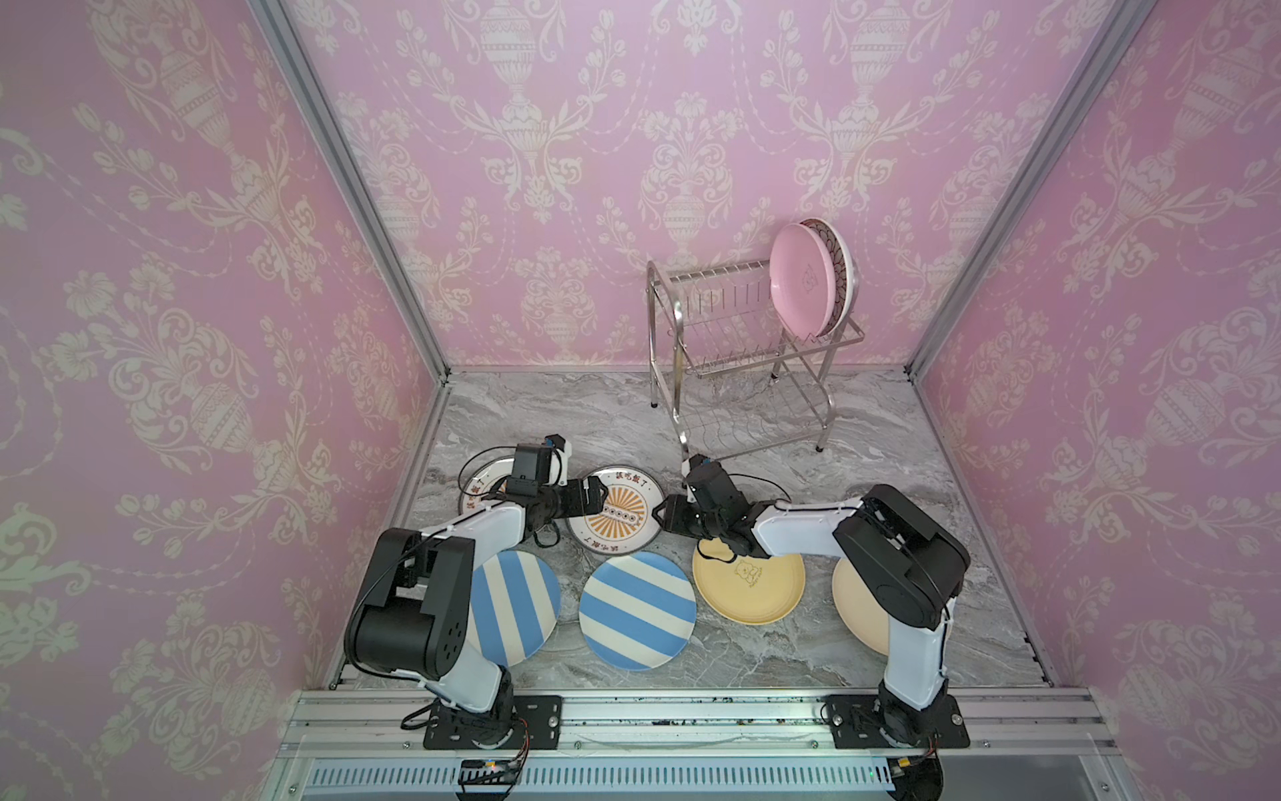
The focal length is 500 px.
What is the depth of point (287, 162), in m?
0.761
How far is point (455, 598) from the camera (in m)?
0.480
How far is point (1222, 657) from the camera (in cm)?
60.2
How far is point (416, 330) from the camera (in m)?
1.143
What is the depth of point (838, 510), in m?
0.584
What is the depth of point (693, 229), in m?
0.984
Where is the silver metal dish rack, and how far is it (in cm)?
(737, 384), 121.1 cm
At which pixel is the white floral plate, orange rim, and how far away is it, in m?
(844, 263), 0.767 m
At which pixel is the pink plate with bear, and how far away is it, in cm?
(792, 264), 90.5 cm
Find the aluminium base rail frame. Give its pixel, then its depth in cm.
(610, 747), 73.6 cm
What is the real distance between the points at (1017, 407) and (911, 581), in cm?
64.7
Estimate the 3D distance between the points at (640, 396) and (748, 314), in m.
0.348
